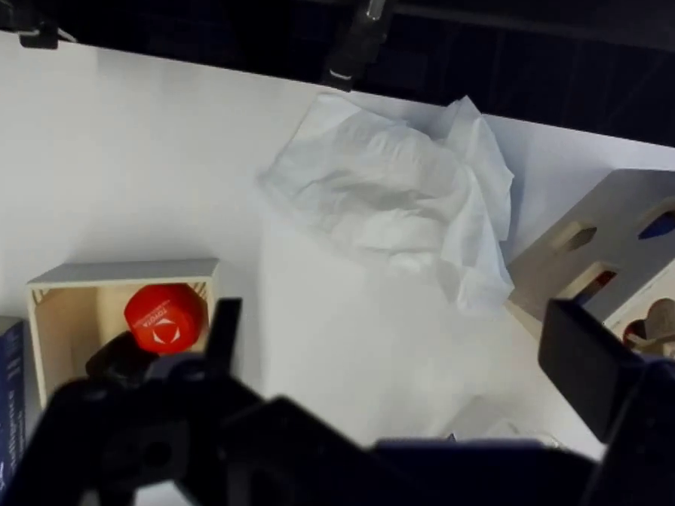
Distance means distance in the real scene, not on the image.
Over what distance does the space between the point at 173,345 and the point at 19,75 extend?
9.29 inches

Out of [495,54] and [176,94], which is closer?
[176,94]

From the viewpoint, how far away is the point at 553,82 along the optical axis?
1.275 m

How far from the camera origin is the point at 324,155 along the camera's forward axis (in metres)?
0.433

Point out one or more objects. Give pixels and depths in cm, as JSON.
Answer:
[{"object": "shape box", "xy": [652, 258], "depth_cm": 35.2}, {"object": "worktop", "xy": [140, 149], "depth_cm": 42.1}, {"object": "crumpled paper towel", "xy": [395, 183], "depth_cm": 43.2}]

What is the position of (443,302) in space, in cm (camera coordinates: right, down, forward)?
(8.7, 4.2, 47.1)

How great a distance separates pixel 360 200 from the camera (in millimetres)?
431

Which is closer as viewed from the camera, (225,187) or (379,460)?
(379,460)

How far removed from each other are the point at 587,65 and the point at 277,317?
111.4cm

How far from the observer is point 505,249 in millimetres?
477

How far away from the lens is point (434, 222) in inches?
16.31

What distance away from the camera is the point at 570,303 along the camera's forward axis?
0.518 ft

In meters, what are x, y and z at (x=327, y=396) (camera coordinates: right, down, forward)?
(-0.009, 0.123, 0.476)

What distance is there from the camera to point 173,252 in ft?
1.441

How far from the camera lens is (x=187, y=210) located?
43.4 centimetres

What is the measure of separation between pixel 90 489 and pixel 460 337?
16.69 inches

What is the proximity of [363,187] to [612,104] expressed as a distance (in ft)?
3.544

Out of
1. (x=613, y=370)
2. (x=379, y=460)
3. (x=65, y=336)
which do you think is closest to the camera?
(x=379, y=460)
